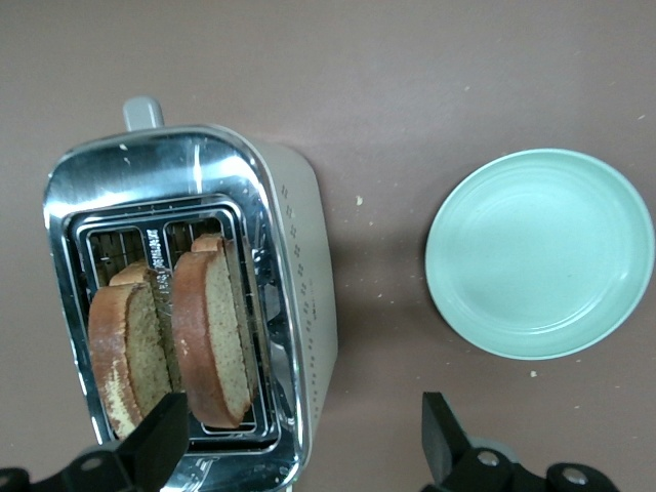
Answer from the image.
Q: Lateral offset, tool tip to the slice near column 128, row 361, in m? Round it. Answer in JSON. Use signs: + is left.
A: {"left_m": 0.10}
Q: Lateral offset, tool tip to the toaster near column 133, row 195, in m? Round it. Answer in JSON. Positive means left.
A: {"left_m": 0.11}
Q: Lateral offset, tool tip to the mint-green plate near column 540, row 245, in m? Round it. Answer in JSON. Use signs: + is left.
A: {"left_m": -0.21}
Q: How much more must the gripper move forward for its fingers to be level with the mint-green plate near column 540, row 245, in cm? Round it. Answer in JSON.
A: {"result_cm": 22}
